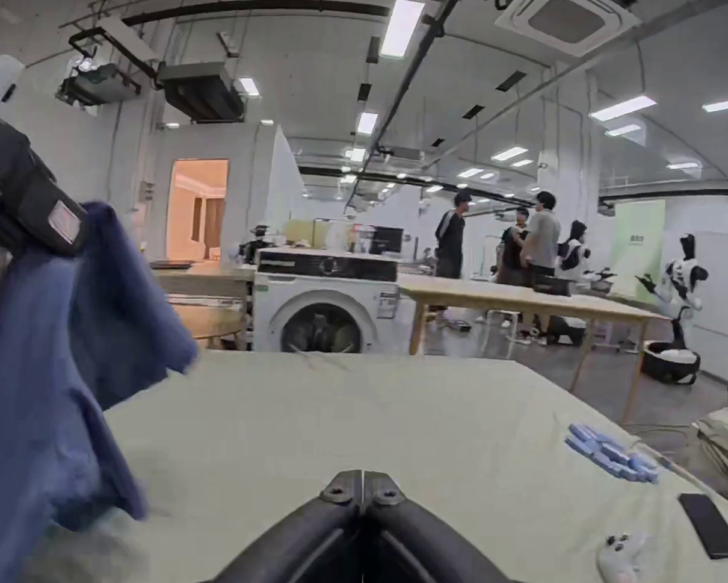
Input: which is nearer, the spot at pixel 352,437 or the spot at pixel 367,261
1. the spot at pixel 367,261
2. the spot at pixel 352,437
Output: 2
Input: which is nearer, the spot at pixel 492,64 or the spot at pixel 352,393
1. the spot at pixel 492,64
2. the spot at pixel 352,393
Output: 2
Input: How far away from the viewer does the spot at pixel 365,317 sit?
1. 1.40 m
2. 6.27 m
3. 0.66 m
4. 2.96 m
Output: 1
